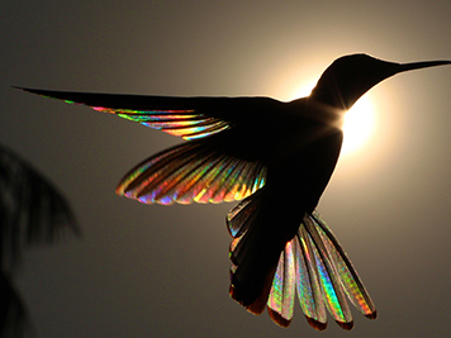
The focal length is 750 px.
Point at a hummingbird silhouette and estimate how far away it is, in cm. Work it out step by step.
Pixel: (261, 184)
Endpoints: (177, 96), (375, 317)
Size in the image = sqrt((375 - 177)^2 + (317 - 96)^2) = 297 px
True size: about 11.0 cm
Distance = focal length * true size / size in the image = 750 * 11.0 / 297 = 27.8 cm
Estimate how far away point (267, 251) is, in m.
0.284
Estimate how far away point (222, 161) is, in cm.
28.6
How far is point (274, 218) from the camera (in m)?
0.284
